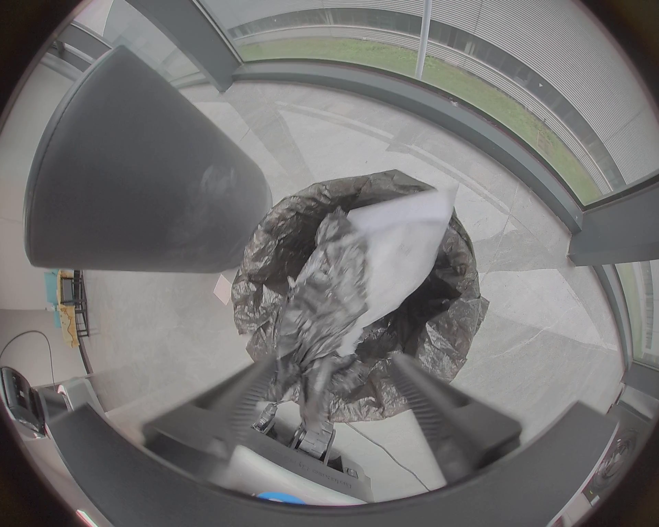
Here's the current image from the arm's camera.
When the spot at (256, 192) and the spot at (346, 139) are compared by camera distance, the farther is the spot at (346, 139).
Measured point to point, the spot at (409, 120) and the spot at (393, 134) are 76 millimeters apart.
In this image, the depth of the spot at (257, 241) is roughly 159 millimeters.
